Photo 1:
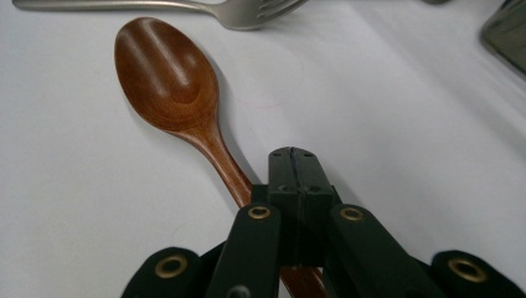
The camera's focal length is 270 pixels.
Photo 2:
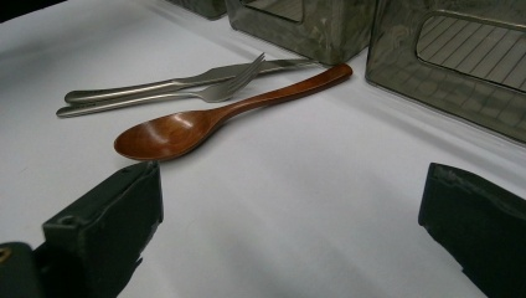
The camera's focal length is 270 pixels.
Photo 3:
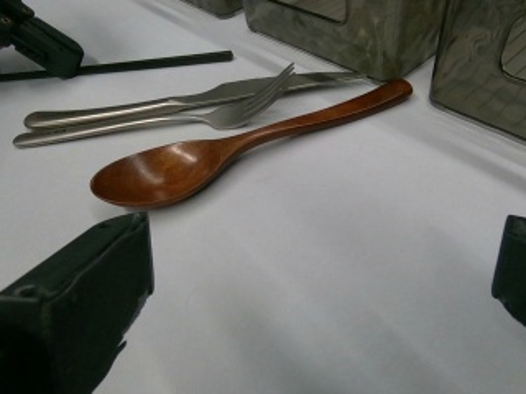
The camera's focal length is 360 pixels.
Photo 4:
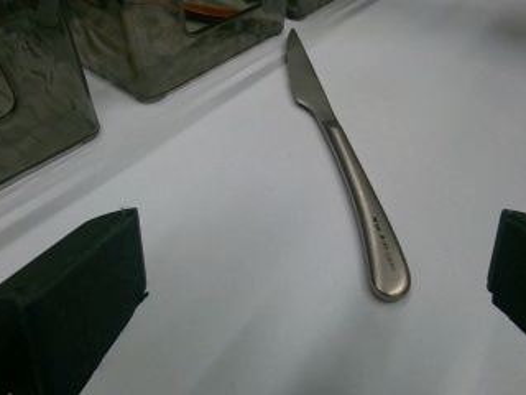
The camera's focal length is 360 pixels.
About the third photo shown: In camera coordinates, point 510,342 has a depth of 0.114m.
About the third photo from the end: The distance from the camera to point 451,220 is 0.071m.
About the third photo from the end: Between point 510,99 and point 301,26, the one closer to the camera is point 510,99.
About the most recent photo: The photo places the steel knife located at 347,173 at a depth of 0.190m.
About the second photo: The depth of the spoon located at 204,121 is 0.190m.
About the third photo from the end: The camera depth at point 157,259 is 0.141m.
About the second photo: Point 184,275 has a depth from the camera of 0.133m.
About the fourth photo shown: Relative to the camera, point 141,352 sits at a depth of 0.130m.
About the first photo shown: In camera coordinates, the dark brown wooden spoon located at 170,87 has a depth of 0.110m.
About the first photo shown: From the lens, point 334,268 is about 0.065m away.
